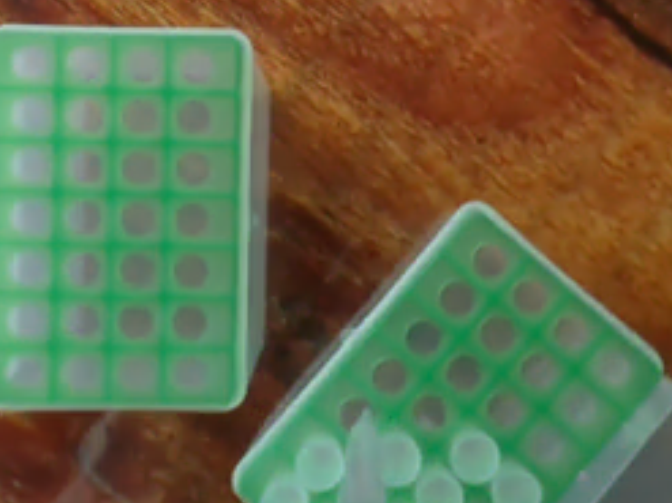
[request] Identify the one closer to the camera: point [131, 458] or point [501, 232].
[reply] point [501, 232]
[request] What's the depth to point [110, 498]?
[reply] roughly 54.2 centimeters
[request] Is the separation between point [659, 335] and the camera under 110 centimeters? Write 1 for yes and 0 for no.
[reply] 1
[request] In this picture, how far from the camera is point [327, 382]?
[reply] roughly 40.6 centimeters
